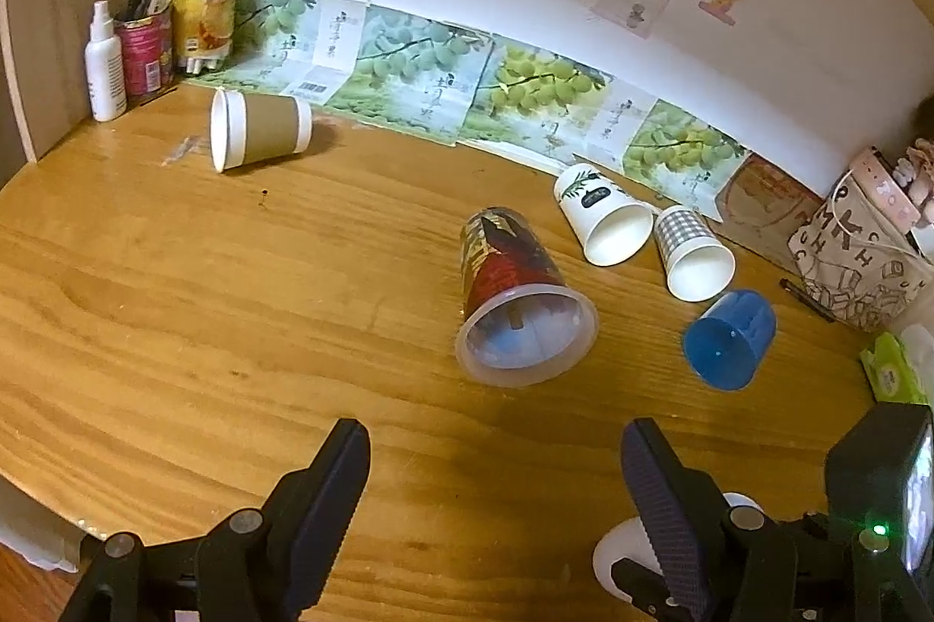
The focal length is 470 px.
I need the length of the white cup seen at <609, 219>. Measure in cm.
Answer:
I make the white cup seen at <609, 219> about 10.1 centimetres.
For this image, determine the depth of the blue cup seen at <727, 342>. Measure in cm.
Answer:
35.3 centimetres or so.
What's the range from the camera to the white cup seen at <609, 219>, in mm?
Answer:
The camera is 400 millimetres from the white cup seen at <609, 219>.
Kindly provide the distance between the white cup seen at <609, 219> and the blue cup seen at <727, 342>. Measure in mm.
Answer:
That's roughly 149 millimetres.
